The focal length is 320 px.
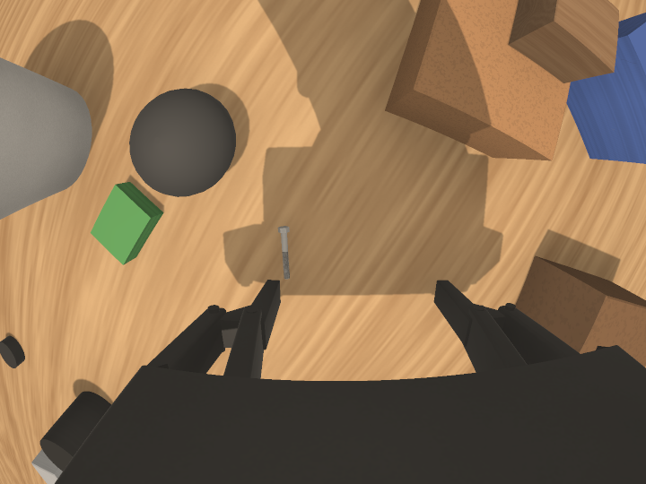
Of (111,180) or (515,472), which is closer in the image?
(515,472)

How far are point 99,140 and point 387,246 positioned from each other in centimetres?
16.2

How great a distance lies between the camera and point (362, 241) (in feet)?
0.501

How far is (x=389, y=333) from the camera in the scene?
0.544 feet

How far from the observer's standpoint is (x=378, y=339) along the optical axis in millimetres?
167

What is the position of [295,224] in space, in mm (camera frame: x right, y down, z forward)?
(-13, -8, 151)

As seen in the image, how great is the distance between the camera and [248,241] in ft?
0.501

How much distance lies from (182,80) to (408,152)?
0.114 meters

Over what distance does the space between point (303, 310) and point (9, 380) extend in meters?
0.316

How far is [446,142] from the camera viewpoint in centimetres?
14.1

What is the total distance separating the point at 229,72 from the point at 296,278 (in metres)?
0.105

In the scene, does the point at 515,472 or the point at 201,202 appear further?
the point at 201,202

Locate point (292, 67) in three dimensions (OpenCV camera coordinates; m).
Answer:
(-0.014, -0.080, 0.132)

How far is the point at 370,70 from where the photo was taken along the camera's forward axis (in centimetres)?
13.2

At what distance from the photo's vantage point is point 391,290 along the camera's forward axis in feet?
0.523

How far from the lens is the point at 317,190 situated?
0.147m

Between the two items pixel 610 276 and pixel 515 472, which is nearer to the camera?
pixel 515 472
